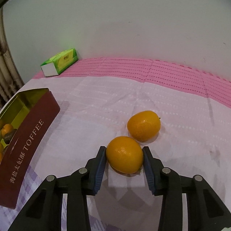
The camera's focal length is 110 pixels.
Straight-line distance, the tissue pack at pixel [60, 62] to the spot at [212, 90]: 0.47 m.
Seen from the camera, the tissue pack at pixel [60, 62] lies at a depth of 0.34 m.
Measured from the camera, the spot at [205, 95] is 0.18 m away.
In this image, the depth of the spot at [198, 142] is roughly 0.12 m.
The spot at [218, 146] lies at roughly 0.10 m from the camera.
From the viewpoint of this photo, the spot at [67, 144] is 0.15 m away.
